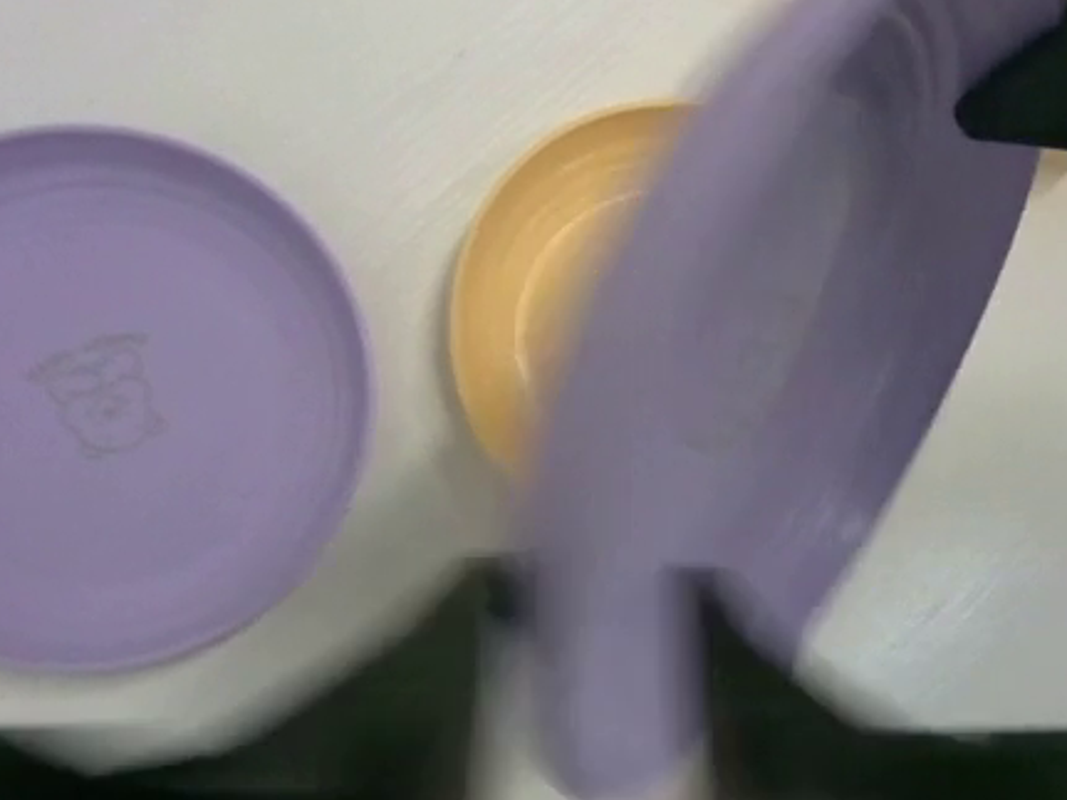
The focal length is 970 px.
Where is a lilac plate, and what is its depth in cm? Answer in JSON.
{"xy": [107, 362], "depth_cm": 36.7}
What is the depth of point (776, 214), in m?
0.204
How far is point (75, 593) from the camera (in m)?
0.356
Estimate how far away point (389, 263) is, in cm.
40.1
